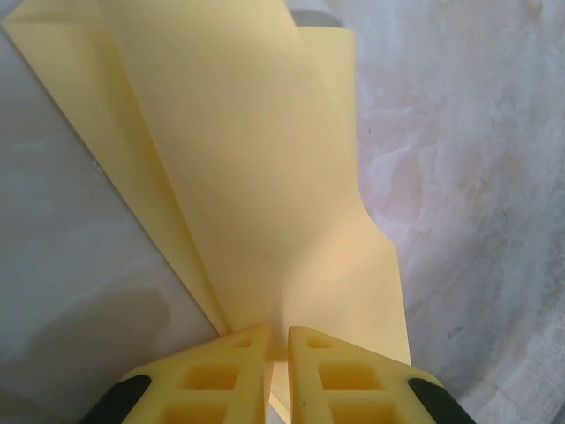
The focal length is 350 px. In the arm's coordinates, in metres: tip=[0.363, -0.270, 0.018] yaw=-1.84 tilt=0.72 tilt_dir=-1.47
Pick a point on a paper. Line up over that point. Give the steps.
Paper: at (265, 177)
Where the gripper would land: (276, 339)
Error right in the picture: about -0.004 m
Error up in the picture: about 0.045 m
Picture right, in the arm's axes = (cos(yaw), sin(yaw)) = (cos(-1.84), sin(-1.84)) = (-0.266, -0.964)
Picture up, in the arm's axes = (-sin(yaw), cos(yaw)) = (0.964, -0.266)
Move = error right * picture right + error up * picture up = -0.004 * (-0.266, -0.964) + 0.045 * (0.964, -0.266) = (0.044, -0.008) m
New position = tip + move = (0.363, -0.270) + (0.044, -0.008) = (0.407, -0.278) m
Distance to move = sqrt(0.044^2 + (-0.008)^2) = 0.045 m
Already lined up (within 0.02 m)? 0.045 >= 0.02, so no
